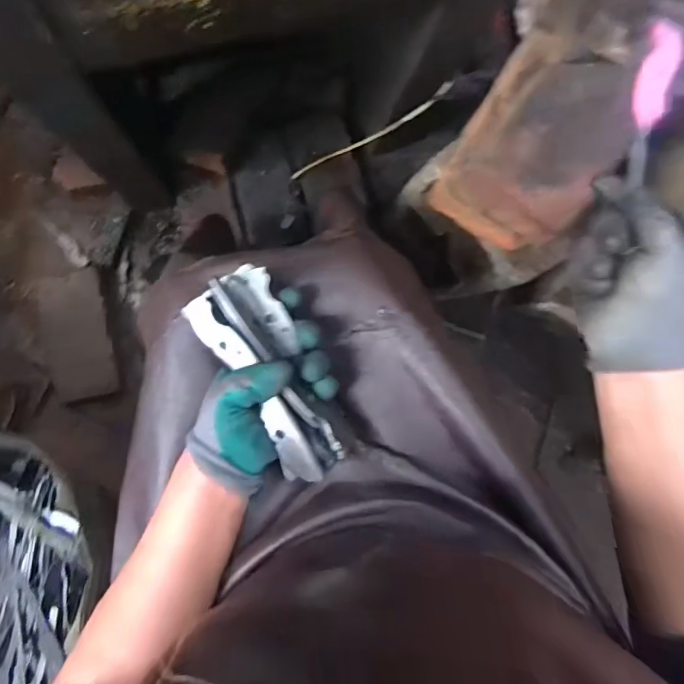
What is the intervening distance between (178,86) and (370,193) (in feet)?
1.357

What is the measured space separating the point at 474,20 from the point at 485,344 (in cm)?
57.6

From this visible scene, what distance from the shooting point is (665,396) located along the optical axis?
35.1 centimetres

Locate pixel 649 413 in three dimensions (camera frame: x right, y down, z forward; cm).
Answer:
(19.7, 4.1, 35.9)

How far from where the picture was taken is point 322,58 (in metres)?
0.802

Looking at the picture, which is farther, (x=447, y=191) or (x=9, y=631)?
(x=9, y=631)

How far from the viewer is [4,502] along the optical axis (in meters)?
0.586

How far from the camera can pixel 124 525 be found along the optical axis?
1.519 feet

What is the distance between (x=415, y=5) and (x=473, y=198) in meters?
0.488

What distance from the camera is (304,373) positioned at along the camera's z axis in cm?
37.8

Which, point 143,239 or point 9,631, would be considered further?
point 143,239

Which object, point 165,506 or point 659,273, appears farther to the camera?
point 165,506

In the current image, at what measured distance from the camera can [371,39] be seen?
788mm

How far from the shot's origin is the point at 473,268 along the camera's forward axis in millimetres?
646

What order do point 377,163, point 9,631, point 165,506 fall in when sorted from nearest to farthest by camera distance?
1. point 165,506
2. point 9,631
3. point 377,163

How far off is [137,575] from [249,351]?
0.622ft

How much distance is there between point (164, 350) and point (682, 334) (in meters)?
0.392

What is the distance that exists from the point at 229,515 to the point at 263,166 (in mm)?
665

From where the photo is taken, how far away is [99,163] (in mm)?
608

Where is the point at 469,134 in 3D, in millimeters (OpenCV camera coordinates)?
(144, -244, 543)

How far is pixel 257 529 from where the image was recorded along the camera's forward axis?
0.424 meters

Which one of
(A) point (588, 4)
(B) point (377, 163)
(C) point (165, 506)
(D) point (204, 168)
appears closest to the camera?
(C) point (165, 506)

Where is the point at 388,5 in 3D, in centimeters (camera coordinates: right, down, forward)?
(8.1, -58.6, 75.4)
